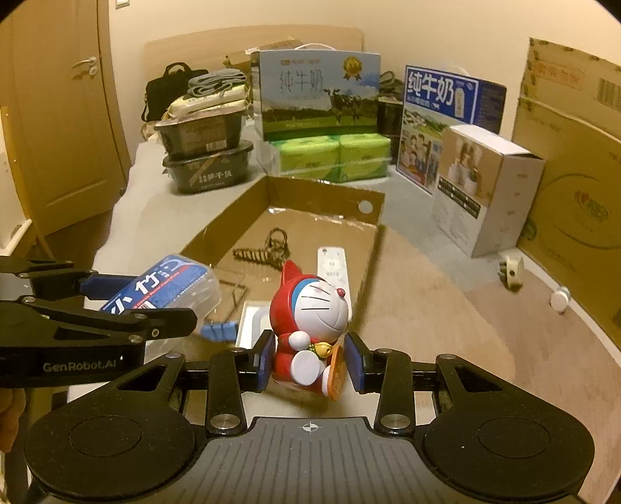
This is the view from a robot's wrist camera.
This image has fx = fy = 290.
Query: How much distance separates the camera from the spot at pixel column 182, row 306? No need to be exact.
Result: 172 mm.
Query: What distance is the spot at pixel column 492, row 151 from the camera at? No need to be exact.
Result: 319 mm.
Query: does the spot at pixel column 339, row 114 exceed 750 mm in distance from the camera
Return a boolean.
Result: False
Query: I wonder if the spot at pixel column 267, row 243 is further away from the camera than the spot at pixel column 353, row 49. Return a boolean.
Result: False
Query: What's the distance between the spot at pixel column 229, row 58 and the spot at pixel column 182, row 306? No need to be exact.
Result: 1499 mm.
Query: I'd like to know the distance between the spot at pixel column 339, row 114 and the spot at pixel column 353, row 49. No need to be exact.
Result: 1396 mm.
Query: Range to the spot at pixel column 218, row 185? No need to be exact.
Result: 598 mm.
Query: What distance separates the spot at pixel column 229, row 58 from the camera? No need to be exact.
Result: 1150 mm.
